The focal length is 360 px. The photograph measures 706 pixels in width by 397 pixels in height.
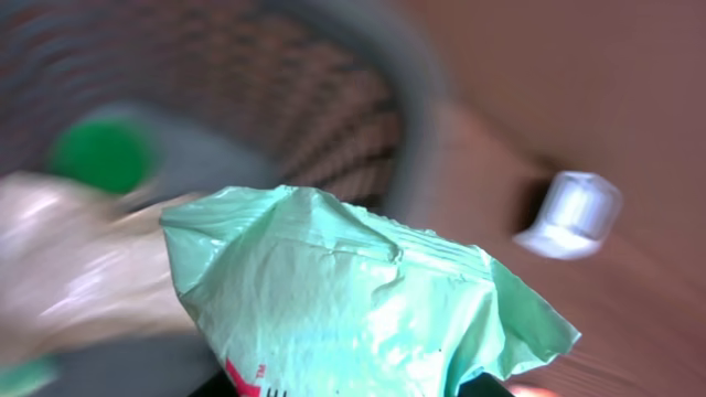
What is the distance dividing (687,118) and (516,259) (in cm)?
29.0

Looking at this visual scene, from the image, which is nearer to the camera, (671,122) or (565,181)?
(671,122)

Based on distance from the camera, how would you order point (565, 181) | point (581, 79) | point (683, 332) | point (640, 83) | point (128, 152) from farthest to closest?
point (683, 332) → point (565, 181) → point (581, 79) → point (640, 83) → point (128, 152)

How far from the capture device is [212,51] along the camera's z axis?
300 mm

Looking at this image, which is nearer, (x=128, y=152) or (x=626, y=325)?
(x=128, y=152)

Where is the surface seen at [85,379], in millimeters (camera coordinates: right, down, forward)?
(-248, 166, 326)

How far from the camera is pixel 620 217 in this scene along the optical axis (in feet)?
2.19

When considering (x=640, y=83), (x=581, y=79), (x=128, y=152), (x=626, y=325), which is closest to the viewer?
(x=128, y=152)

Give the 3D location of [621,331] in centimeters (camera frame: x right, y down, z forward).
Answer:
(48.8, 24.1, 64.7)

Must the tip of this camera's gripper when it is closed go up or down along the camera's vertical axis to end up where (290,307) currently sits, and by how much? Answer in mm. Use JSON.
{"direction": "up", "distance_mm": 17}

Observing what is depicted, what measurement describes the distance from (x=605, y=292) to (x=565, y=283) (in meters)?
0.10

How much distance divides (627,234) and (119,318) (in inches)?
33.18

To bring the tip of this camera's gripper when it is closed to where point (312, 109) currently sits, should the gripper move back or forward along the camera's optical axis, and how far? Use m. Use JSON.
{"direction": "forward", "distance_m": 0.214}

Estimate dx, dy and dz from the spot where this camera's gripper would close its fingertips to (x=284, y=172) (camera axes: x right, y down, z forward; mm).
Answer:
(-81, -65, 321)

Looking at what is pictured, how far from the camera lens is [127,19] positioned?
28.9 centimetres

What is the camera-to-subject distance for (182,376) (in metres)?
0.35

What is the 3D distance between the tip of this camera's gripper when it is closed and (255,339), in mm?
43

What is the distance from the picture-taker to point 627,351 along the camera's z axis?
642 millimetres

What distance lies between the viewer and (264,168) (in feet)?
1.39

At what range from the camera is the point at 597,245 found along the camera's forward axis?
667 mm

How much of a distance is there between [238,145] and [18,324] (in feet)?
0.83

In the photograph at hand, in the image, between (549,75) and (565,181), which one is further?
(565,181)

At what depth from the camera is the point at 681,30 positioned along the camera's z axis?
374 millimetres

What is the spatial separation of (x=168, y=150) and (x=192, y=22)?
16.1 centimetres

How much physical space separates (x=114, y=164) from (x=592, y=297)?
75.6 centimetres

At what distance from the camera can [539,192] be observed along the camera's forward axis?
0.64m

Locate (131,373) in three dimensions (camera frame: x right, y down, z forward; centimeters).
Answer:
(-21.3, 16.6, 33.9)
